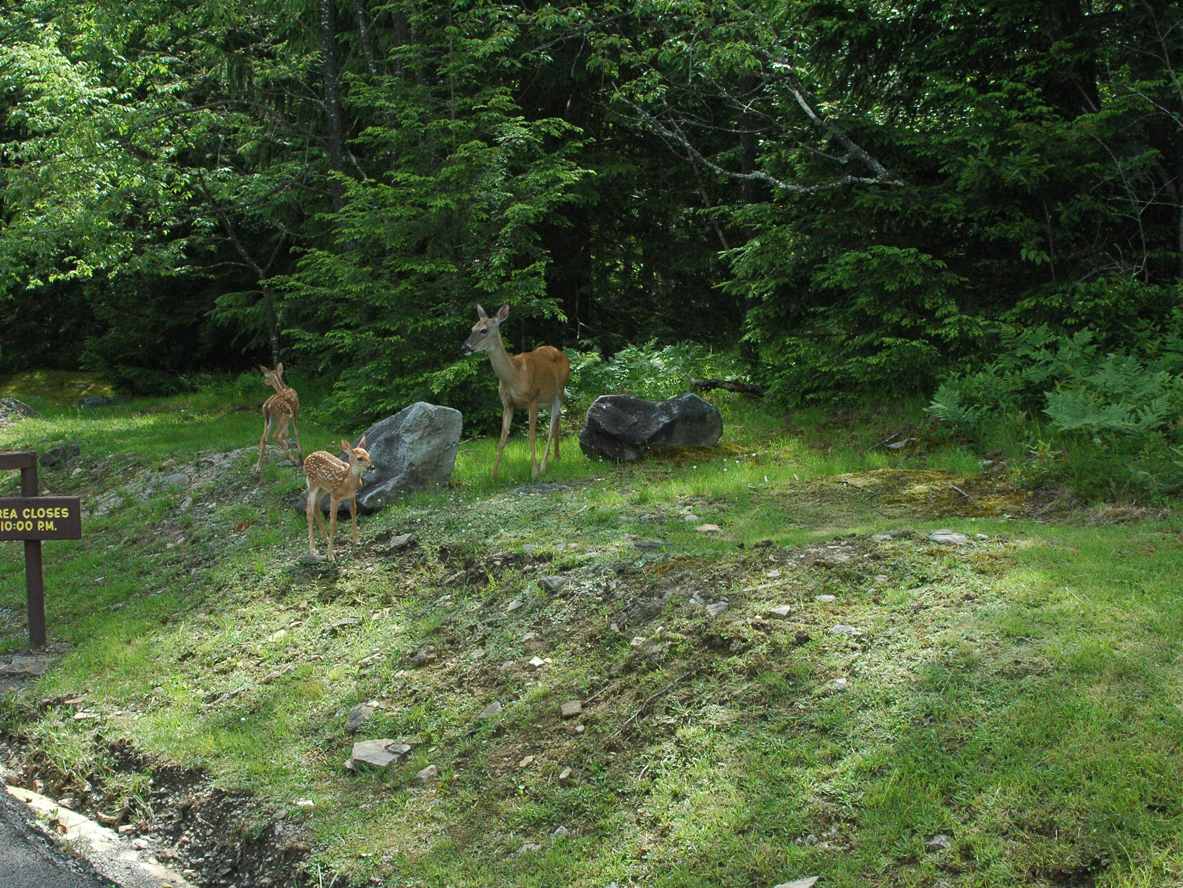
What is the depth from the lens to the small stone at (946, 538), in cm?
652.7
